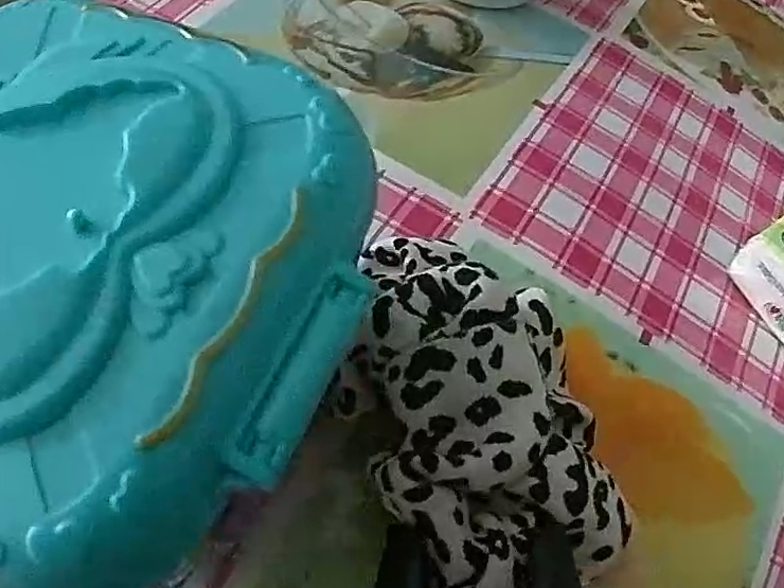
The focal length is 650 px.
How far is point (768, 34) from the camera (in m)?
0.275
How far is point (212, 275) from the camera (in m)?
0.066
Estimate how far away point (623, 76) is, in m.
0.228
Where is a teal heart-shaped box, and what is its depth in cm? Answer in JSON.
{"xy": [48, 371], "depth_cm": 5.5}
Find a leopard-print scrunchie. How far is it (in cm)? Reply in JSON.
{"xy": [473, 392], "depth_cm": 11.4}
